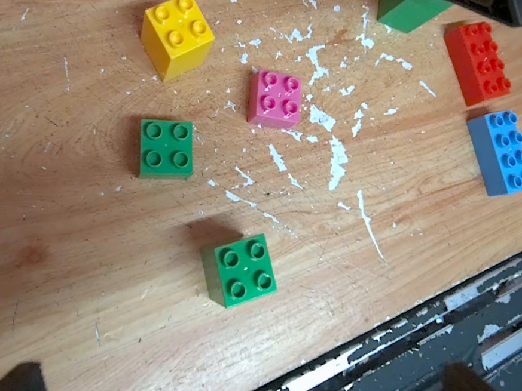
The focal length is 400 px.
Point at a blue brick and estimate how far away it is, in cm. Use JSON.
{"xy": [497, 141], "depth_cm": 32.6}
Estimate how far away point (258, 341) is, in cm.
25.5
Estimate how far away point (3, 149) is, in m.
0.232
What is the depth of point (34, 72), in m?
0.245
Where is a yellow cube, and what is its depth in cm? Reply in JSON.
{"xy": [174, 28], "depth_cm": 23.8}
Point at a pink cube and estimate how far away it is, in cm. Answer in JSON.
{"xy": [274, 96], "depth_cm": 27.4}
